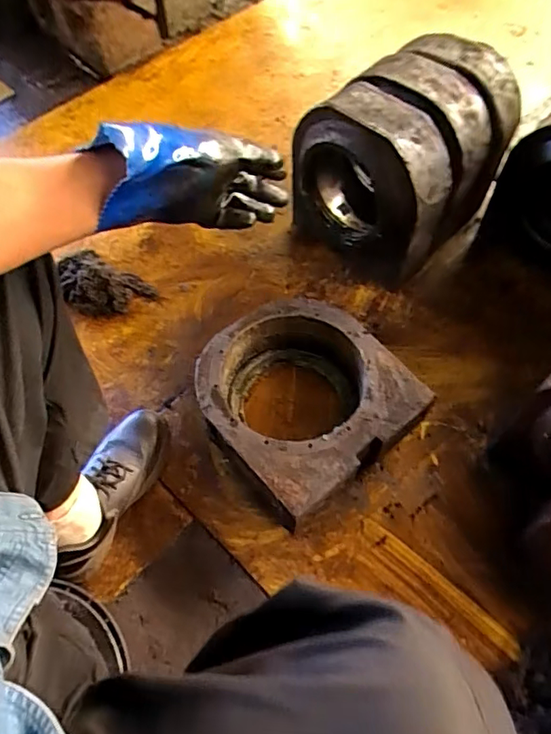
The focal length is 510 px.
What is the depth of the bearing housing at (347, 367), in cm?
83.2
